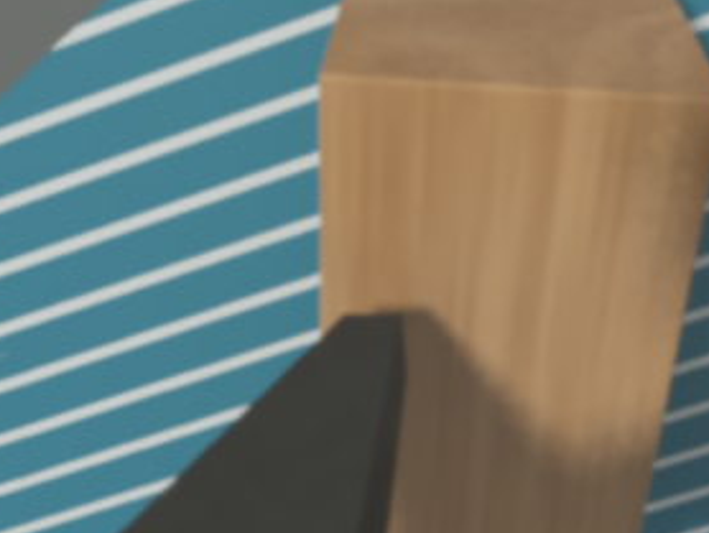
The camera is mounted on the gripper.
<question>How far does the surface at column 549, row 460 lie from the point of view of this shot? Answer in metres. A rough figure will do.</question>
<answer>It's roughly 0.16 metres from the lens.</answer>
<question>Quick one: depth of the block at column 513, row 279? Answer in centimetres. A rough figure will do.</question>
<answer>Approximately 14 centimetres.</answer>
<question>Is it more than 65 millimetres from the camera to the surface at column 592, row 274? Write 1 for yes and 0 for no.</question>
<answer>1</answer>
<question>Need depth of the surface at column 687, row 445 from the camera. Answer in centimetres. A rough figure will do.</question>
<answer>That's 24 centimetres.</answer>
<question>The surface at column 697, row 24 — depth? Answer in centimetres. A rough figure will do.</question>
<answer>Looks like 18 centimetres.</answer>
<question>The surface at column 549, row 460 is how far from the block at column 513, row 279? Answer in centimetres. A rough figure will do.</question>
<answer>It comes to 3 centimetres.</answer>
